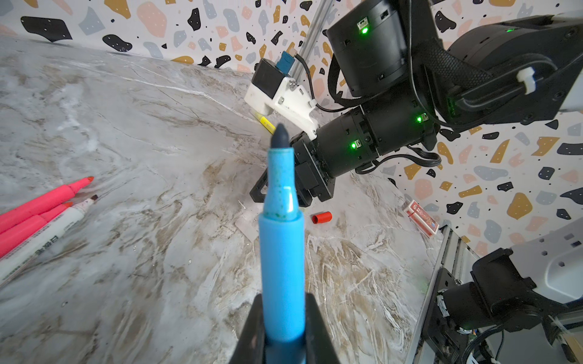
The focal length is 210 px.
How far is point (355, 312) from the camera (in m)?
0.301
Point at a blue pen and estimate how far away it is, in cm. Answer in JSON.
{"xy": [288, 329], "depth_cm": 6.3}
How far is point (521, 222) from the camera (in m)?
0.521
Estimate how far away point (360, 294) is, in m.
0.326
